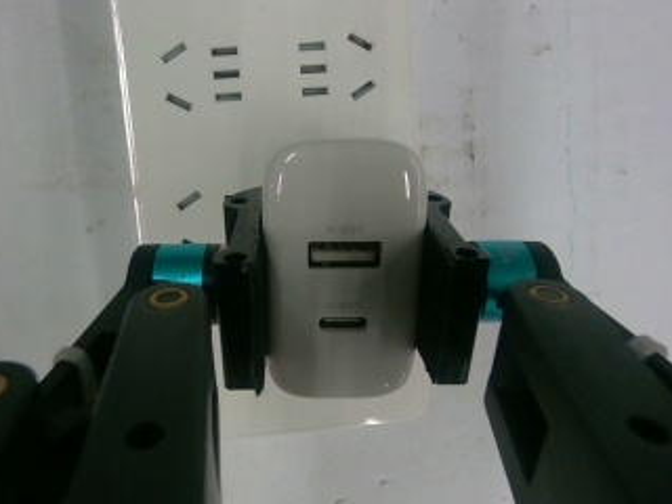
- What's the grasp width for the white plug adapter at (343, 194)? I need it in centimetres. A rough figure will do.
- 3 cm.
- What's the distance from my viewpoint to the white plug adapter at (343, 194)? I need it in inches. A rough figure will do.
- 3 in.
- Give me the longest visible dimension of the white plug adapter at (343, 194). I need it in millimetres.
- 51 mm.
